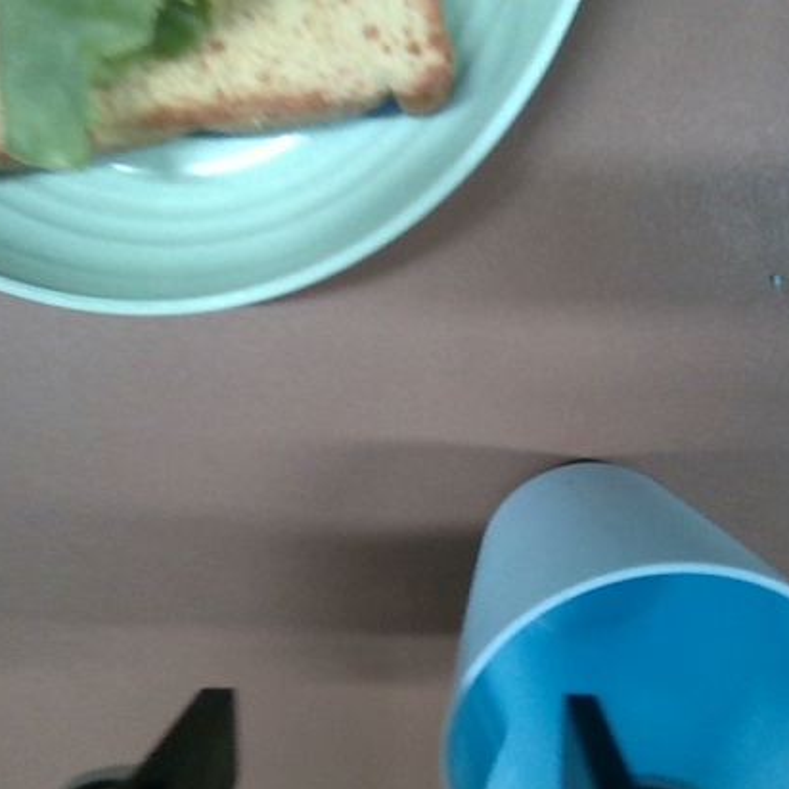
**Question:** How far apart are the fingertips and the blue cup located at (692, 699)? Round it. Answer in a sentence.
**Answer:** The gap between the jaw tips and the blue cup located at (692, 699) is about 7 cm.

